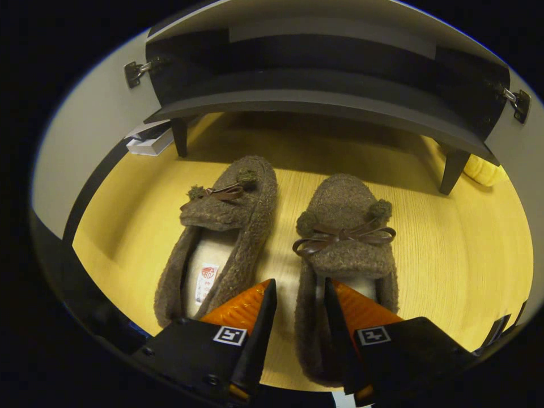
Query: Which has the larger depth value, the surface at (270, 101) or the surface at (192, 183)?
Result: the surface at (192, 183)
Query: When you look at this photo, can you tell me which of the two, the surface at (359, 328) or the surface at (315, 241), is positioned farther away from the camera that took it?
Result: the surface at (315, 241)
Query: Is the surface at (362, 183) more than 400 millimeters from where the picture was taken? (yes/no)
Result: no
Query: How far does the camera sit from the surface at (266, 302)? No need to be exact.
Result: 105 millimeters
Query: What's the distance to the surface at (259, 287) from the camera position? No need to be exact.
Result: 128 millimeters
